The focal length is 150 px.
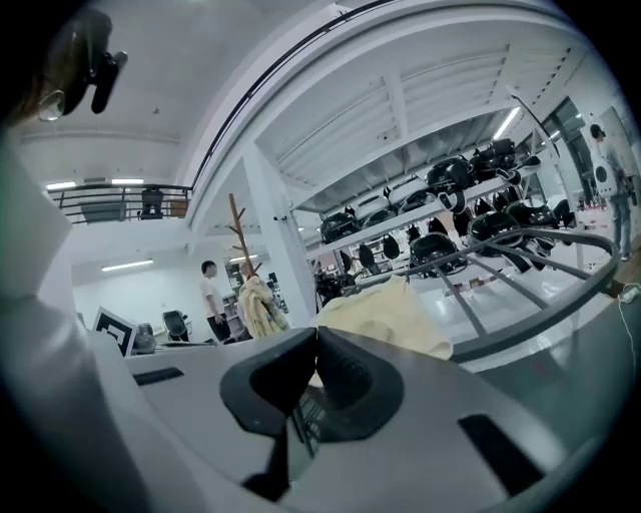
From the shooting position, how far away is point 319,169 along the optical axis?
2.48m

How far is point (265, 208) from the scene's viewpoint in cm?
119.7

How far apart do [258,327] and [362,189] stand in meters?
1.42

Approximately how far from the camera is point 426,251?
2.796 feet

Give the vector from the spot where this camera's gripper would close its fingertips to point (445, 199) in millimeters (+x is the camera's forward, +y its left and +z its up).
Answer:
(537, -671, 337)

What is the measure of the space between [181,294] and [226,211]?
2442 millimetres

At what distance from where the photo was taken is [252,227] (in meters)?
3.96

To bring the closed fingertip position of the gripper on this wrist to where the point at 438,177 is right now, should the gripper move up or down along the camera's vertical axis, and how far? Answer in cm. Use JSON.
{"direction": "up", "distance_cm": 52.2}

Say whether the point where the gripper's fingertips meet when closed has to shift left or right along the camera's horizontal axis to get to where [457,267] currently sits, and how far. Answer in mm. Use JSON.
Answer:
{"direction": "right", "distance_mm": 837}

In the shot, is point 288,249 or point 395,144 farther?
point 288,249

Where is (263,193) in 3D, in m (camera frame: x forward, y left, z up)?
(1.192, 0.478, 0.505)

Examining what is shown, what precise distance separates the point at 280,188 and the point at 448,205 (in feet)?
4.20

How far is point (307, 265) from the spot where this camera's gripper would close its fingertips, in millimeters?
1082

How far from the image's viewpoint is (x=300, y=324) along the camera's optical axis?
3.795ft

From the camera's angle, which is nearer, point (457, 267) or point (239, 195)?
point (457, 267)

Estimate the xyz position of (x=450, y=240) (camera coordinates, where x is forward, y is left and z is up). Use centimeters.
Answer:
(79.9, -84.0, 7.9)

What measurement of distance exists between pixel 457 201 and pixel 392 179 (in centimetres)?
83.1

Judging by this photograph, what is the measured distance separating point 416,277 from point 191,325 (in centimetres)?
449.1

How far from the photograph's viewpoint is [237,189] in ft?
6.32

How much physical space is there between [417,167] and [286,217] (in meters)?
1.26

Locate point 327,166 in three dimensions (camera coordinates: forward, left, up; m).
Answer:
(2.450, -0.120, 1.525)

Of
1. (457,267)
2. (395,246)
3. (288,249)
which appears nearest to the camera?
(457,267)

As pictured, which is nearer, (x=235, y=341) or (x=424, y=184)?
(x=424, y=184)

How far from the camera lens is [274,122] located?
3.543 ft

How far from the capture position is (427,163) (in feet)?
3.55

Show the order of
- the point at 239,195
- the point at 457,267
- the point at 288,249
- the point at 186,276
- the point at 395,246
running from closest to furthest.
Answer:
the point at 457,267 < the point at 288,249 < the point at 395,246 < the point at 239,195 < the point at 186,276

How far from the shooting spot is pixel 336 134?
175.5 cm
